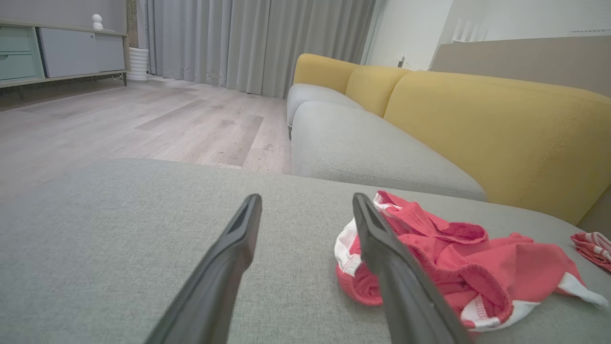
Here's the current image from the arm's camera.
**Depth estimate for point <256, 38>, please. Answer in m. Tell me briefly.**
Point <256, 38> has a depth from the camera of 3.14 meters.

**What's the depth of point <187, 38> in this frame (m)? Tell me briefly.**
Point <187, 38> appears at a camera distance of 3.08 meters.

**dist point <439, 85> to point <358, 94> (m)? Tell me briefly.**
Measured point to point, point <439, 85> and point <358, 94> are 1.17 meters apart.

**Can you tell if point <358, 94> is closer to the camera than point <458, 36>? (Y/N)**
N

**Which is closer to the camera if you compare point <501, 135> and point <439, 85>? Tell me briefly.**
Of point <501, 135> and point <439, 85>, nearest the camera position is point <501, 135>.

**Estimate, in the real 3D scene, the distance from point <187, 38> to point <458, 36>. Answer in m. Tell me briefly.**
Taking depth into account, point <187, 38> and point <458, 36> are 3.18 meters apart.

